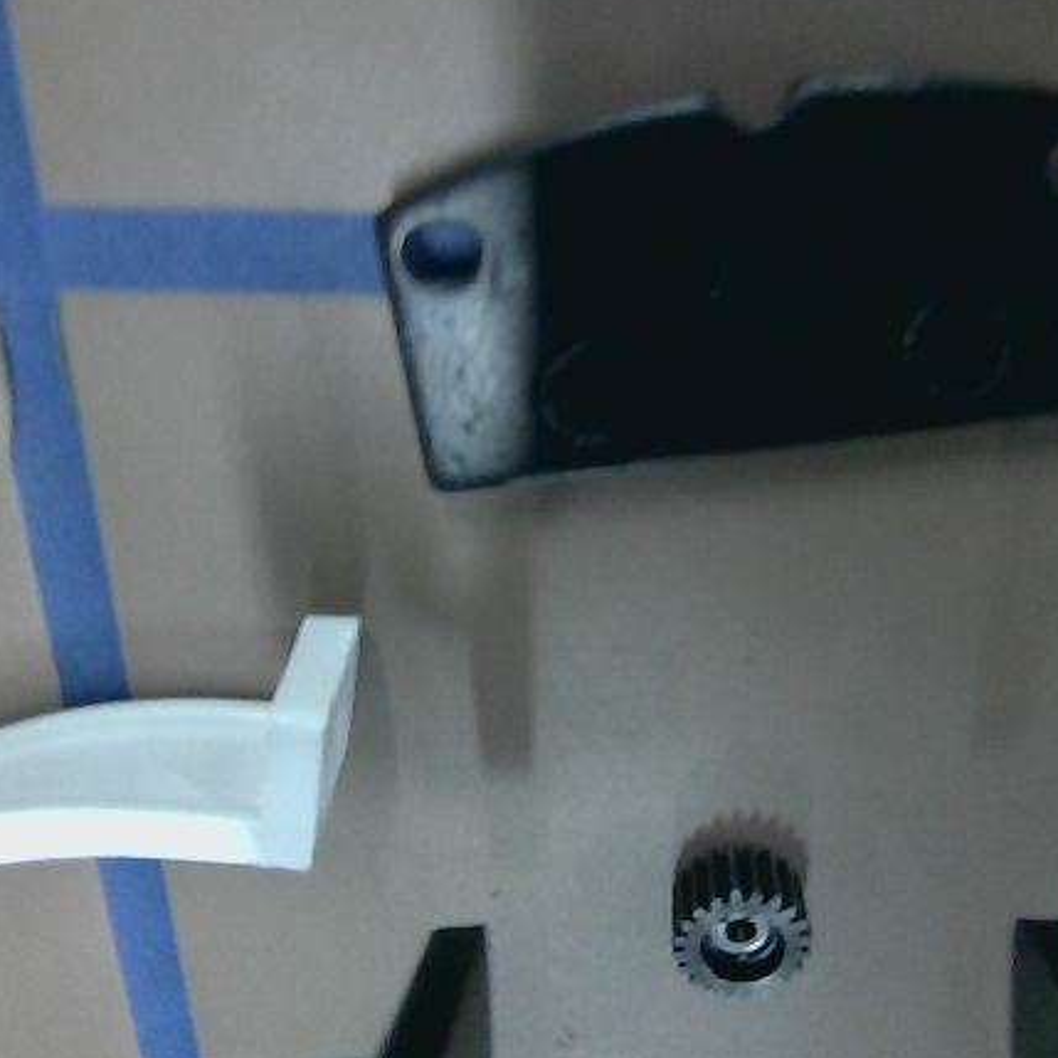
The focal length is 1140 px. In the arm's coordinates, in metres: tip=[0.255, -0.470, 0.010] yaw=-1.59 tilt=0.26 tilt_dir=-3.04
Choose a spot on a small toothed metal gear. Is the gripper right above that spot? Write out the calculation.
Small toothed metal gear: pixel (743, 903)
Going straight down, the gripper lands at: (736, 903)
Gap right in the picture ≈ 0.001 m
Gap up in the picture ≈ 0.000 m
Picture right, in the arm's axes = (cos(yaw), sin(yaw)) = (cos(-1.59), sin(-1.59)) = (-0.019, -1.000)
Picture up, in the arm's axes = (-sin(yaw), cos(yaw)) = (1.000, -0.019)
Move = gap right × picture right + gap up × picture up = 0.001 × (-0.019, -1.000) + 0.000 × (1.000, -0.019) = (0.000, -0.001) m
Target = tip + move = (0.255, -0.470) + (0.000, -0.001) = (0.255, -0.471) m
Length of the move = √(0.000² + (-0.001)²) = 0.001 m
Lined up (within 0.02 m)? 0.001 < 0.02, so yes
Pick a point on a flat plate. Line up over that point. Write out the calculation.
Flat plate: pixel (763, 272)
Going straight down, the gripper lands at: (736, 903)
Gap right in the picture ≈ 0.002 m
Gap up in the picture ≈ 0.094 m
Picture right, in the arm's axes = (cos(yaw), sin(yaw)) = (cos(-1.59), sin(-1.59)) = (-0.019, -1.000)
Picture up, in the arm's axes = (-sin(yaw), cos(yaw)) = (1.000, -0.019)
Move = gap right × picture right + gap up × picture up = 0.002 × (-0.019, -1.000) + 0.094 × (1.000, -0.019) = (0.094, -0.004) m
Target = tip + move = (0.255, -0.470) + (0.094, -0.004) = (0.349, -0.474) m
Length of the move = √(0.094² + (-0.004)²) = 0.094 m
Lined up before moving (within 0.02 m)? 0.094 ≥ 0.02, so no
